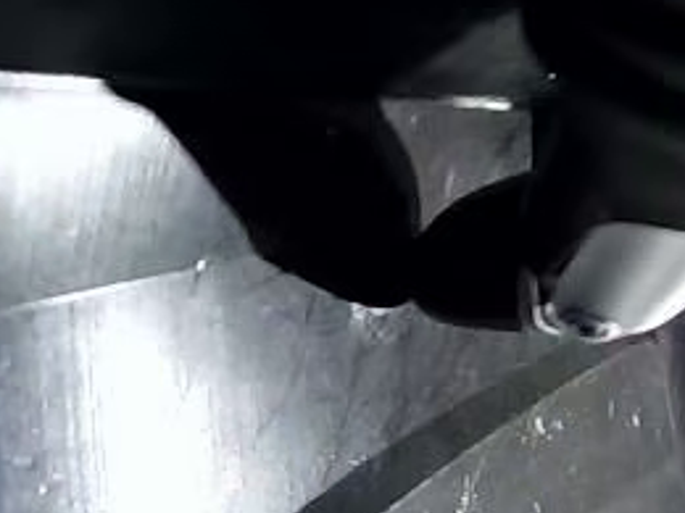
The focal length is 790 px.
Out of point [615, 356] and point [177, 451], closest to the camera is point [177, 451].
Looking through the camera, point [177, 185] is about 115 mm away.
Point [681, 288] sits 132 mm from the camera.
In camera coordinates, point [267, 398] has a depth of 119 mm.
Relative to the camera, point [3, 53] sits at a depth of 98 mm.
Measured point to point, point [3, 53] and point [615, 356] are 157 mm apart.
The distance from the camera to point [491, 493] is 162 mm.
